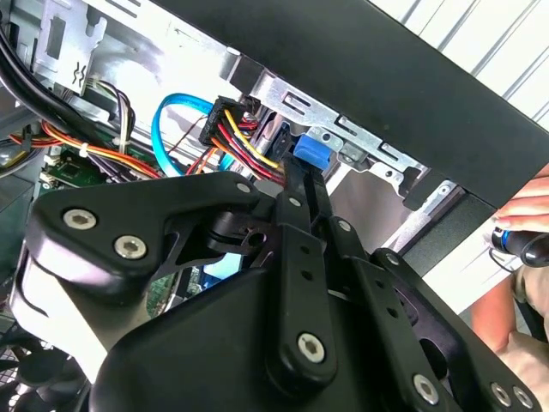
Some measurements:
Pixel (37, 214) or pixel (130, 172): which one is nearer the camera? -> pixel (37, 214)
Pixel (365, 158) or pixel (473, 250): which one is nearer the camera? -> pixel (365, 158)
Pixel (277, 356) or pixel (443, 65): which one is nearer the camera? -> pixel (277, 356)
